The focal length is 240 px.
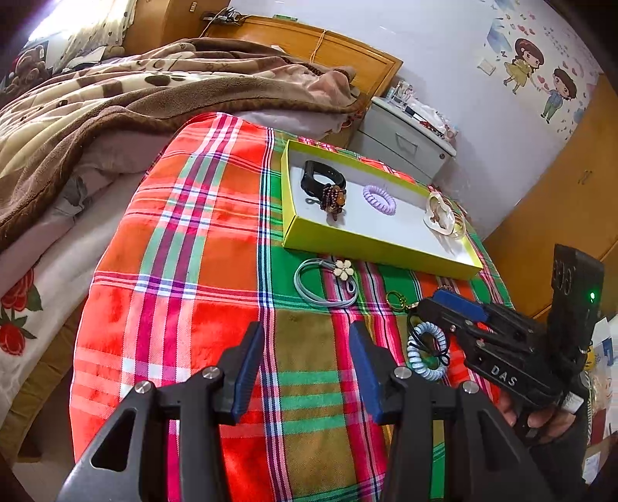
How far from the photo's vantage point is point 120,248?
132 mm

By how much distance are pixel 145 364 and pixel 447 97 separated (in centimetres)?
154.8

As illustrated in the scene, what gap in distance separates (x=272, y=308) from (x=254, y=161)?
18.2cm

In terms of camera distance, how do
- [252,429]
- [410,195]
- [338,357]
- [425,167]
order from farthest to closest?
[425,167]
[410,195]
[338,357]
[252,429]

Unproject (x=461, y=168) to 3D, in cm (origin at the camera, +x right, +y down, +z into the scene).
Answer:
(90.8, -56.4, 108.5)

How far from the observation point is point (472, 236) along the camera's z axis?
401mm

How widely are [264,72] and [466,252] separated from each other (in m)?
0.999

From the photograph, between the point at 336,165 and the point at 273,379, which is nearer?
the point at 273,379

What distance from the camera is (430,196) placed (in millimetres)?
333

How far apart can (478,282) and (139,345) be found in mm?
414

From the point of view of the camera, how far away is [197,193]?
19.1 cm

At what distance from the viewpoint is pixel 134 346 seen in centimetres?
10.4

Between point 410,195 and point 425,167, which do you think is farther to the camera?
point 425,167

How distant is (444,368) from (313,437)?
131 millimetres

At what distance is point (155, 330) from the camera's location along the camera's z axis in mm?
115

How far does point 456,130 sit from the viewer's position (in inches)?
34.48

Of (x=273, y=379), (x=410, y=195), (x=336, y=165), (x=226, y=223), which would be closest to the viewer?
(x=273, y=379)

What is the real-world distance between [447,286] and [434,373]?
129 mm

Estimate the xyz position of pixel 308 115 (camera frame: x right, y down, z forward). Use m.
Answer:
(0.006, -0.398, 0.541)

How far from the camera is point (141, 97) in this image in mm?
305

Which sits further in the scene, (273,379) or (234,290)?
(234,290)

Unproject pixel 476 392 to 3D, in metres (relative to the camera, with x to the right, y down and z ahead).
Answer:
(0.060, 0.045, 0.059)

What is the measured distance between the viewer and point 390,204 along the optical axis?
0.304 metres
